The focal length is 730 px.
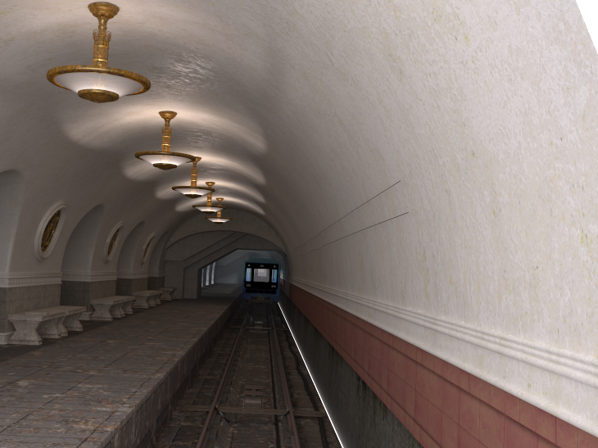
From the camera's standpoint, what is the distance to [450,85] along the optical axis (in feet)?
12.0

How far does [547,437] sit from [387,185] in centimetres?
318

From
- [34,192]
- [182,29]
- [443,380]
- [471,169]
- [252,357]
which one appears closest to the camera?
[471,169]

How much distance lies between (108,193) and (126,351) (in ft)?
18.6

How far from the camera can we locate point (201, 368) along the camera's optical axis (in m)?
17.8

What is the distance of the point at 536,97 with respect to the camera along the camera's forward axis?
2.79 m

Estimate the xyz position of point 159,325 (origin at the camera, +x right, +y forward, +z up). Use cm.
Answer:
(-342, 1761, -249)

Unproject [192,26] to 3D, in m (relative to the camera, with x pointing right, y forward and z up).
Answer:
(-1.07, 7.24, 1.98)

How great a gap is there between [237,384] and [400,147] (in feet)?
39.4

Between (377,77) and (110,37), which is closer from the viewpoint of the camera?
(377,77)

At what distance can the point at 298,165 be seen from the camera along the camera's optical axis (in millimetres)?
10902

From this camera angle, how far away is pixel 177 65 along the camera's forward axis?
354 inches

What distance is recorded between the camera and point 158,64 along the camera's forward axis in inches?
356

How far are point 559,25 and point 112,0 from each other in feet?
17.7

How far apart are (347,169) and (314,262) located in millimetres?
8434

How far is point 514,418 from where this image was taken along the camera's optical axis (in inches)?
134

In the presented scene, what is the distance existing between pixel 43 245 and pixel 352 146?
913cm

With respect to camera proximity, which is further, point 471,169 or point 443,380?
point 443,380

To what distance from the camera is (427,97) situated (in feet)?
13.4

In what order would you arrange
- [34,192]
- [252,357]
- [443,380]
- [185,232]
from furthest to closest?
1. [185,232]
2. [252,357]
3. [34,192]
4. [443,380]

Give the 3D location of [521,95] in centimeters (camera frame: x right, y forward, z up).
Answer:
(87, 291, 50)

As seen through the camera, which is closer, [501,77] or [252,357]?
[501,77]

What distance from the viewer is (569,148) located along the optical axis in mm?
2628
